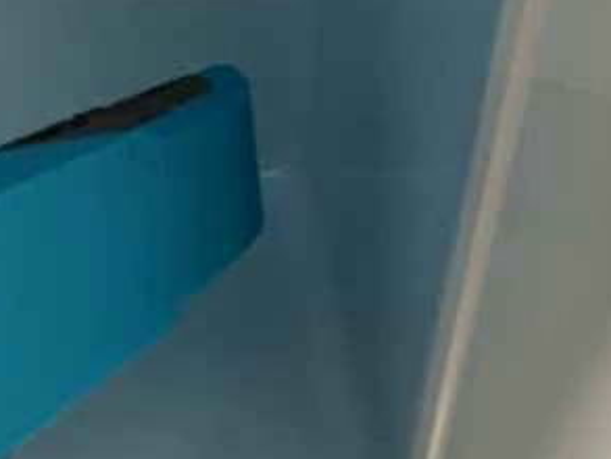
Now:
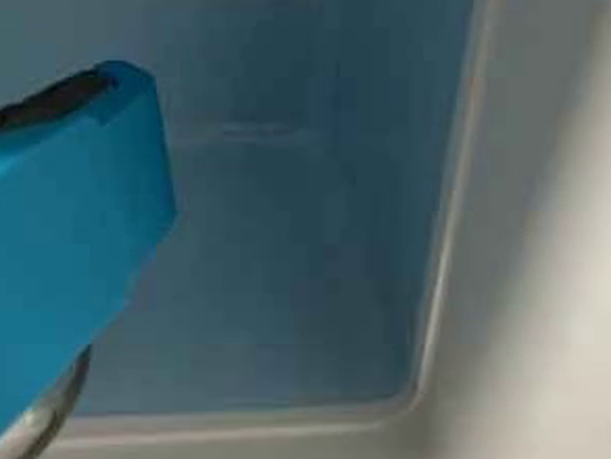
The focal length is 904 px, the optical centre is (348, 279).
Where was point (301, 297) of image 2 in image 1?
[271, 385]
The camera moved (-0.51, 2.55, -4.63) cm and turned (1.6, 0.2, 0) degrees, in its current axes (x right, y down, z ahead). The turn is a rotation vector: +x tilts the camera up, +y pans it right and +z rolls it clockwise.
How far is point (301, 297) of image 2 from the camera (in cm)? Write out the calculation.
Match in image 1: (271, 385)
Lens distortion: small
Without the rotation = (271, 385) rotated by (-1.6, -0.2, 0) degrees = (268, 411)
Shift in y = 411 - 297 = 114 px
Pixels from centre = 411 - 279 = 132 px
Depth = (focal length * move down - pixels from centre * move ahead) / shift = (904 * 2.55 - 132 * (-4.63)) / 114 = (2305.2 - (-611.16)) / 114 = 2916.36 / 114 = 25.6 cm
